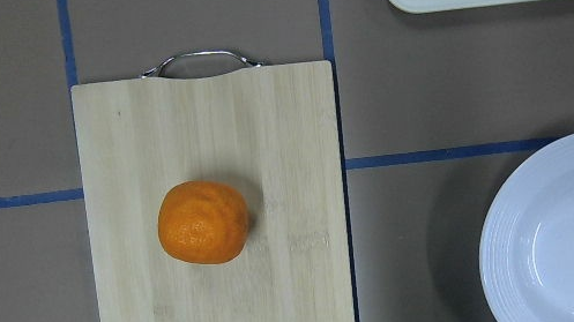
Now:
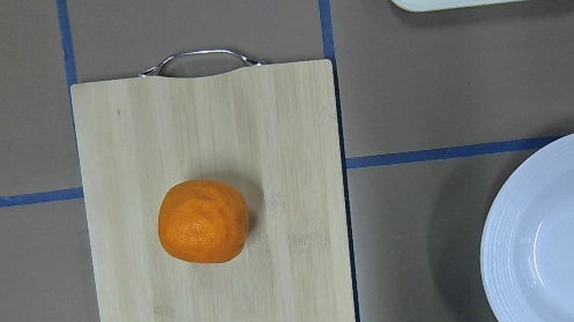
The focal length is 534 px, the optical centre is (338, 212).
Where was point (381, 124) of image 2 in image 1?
[381, 125]
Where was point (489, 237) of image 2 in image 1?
[487, 237]
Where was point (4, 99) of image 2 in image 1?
[4, 100]
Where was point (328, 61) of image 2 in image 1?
[328, 63]
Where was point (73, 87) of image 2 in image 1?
[73, 88]
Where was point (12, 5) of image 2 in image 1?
[12, 6]
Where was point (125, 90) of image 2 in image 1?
[125, 91]
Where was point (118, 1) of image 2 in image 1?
[118, 3]
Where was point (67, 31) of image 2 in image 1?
[67, 33]
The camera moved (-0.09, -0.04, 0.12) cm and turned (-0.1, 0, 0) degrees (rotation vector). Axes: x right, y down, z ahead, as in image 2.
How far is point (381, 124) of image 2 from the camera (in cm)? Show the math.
In image 1: (381, 125)
Lens distortion: small
Corrected for the turn = (381, 125) rotated by (0.1, 0, 0) degrees = (381, 124)
Disparity in x = 381 - 381 = 0 px, too small to triangulate
Depth by eye: about 49.0 cm
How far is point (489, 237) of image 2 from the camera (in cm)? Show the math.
In image 1: (487, 237)
Lens distortion: small
Corrected for the turn = (487, 237) rotated by (0.1, 0, 0) degrees = (487, 236)
Disparity in x = 487 - 489 = -2 px, too small to triangulate
Depth by eye: about 46.7 cm
